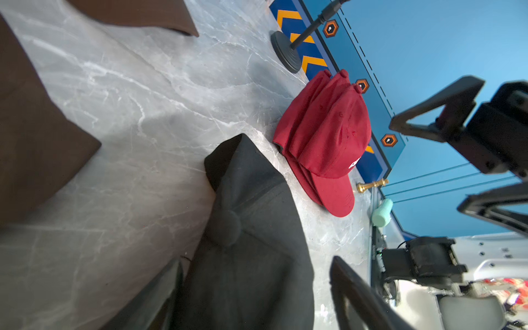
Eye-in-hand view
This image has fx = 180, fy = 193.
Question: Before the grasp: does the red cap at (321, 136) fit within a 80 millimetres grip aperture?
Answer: no

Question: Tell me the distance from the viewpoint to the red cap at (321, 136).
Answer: 29 centimetres

